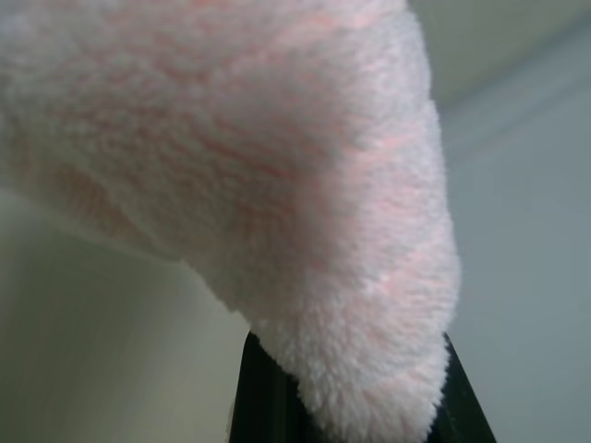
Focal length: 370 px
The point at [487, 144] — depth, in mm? 882 mm
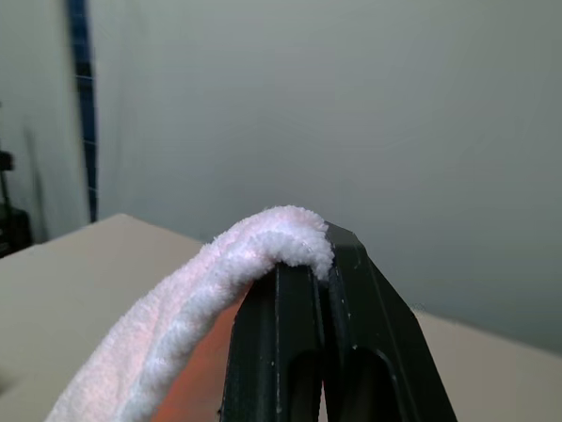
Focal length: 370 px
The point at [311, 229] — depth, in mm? 77 mm
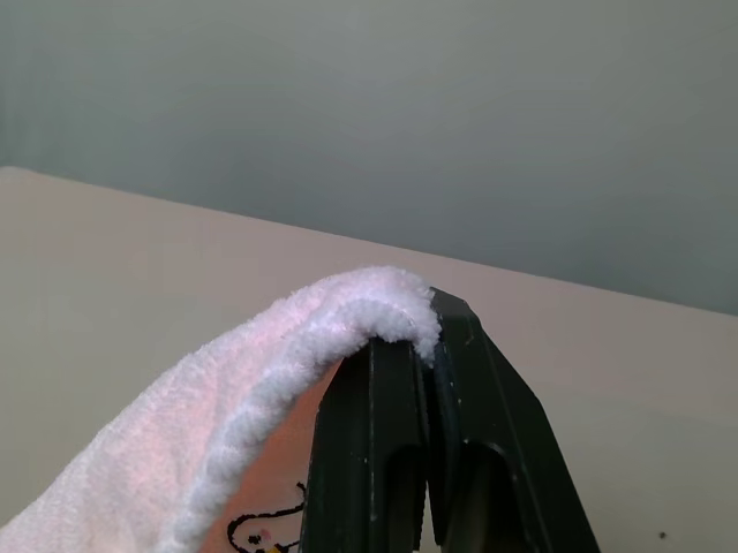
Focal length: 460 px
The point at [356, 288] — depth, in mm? 80 mm
